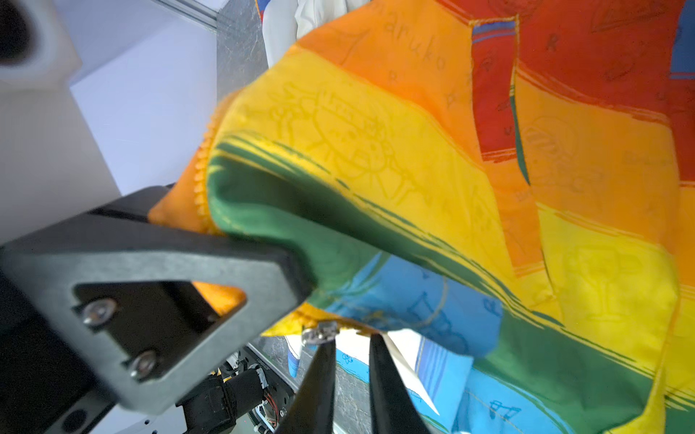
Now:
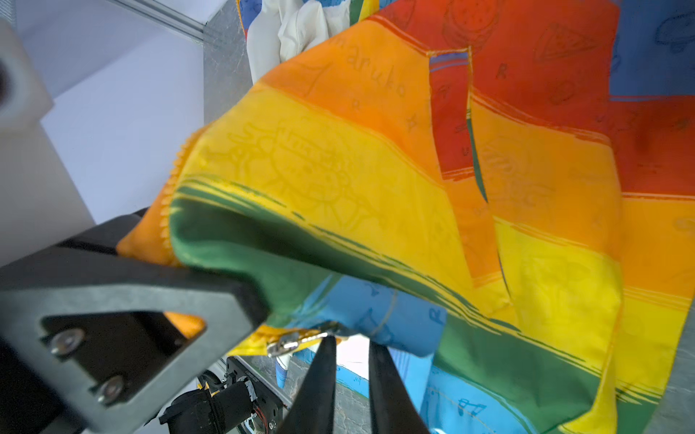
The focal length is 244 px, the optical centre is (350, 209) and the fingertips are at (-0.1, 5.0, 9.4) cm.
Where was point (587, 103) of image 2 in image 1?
[647, 79]
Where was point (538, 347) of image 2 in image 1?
[583, 344]
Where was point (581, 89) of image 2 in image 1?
[641, 64]
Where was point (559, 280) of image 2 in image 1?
[609, 272]
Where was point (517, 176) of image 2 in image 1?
[564, 159]
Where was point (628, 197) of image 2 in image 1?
[686, 186]
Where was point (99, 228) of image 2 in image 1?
[127, 197]
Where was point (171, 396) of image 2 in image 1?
[204, 375]
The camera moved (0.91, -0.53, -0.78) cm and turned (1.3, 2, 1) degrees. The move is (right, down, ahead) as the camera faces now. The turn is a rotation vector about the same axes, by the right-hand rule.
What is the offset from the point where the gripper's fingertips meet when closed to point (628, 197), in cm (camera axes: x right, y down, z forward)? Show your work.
Same point in image 1: (686, 186)
Lens distortion: small
With the camera's turn undone = (686, 186) rotated by (-1.3, -2, -1) degrees = (661, 187)
Disparity in x = 661 - 628 = 33 px
Pixels from centre = 661 - 350 = 311 px
Depth = (focal length × move right - pixels from centre × move ahead) / disparity = (244 × 0.91 - 311 × (-0.78)) / 33 = (222.04 - (-242.58)) / 33 = 464.62 / 33 = 14.1 cm
Right of the camera = (x - centre x) × depth / focal length = (628 - 350) × 14.1 / 244 = 16.1 cm
Down from the camera = (y - centre y) × depth / focal length = (197 - 209) × 14.1 / 244 = -0.7 cm
Offset = (right, down, depth) - fingertips = (16.1, -0.7, 14.1) - (-0.1, 5.0, 9.4) = (16.2, -5.7, 4.7) cm
Would closing now pinch that exact spot? no
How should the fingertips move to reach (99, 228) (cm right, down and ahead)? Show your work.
Same point in image 1: (127, 197)
Lens distortion: small, but non-square pixels can throw off triangulation
Estimated depth ≈ 10.0 cm
Right of the camera = (x - centre x) × depth / focal length = (99 - 350) × 10.0 / 244 = -10.3 cm
Down from the camera = (y - centre y) × depth / focal length = (228 - 209) × 10.0 / 244 = 0.8 cm
Offset = (right, down, depth) - fingertips = (-10.3, 0.8, 10.0) - (-0.1, 5.0, 9.4) = (-10.2, -4.2, 0.6) cm
Would closing now pinch that exact spot? no
